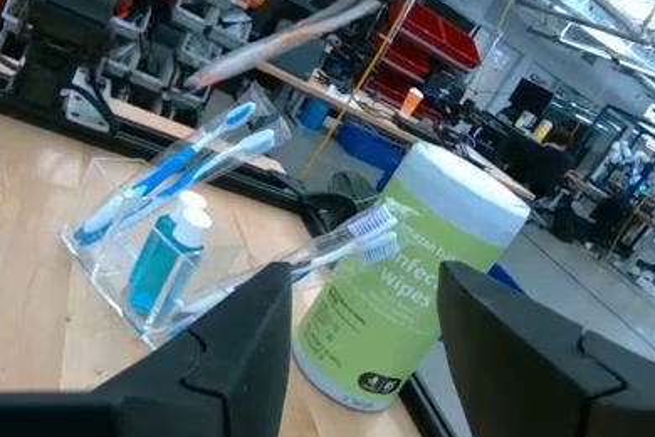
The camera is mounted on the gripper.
The left/right gap between the gripper fingers and the blue toothpaste tube seen at 170,257 measures 11.5 centimeters left.
To be level with the blue toothpaste tube seen at 170,257, the gripper must still advance 25.8 centimeters.
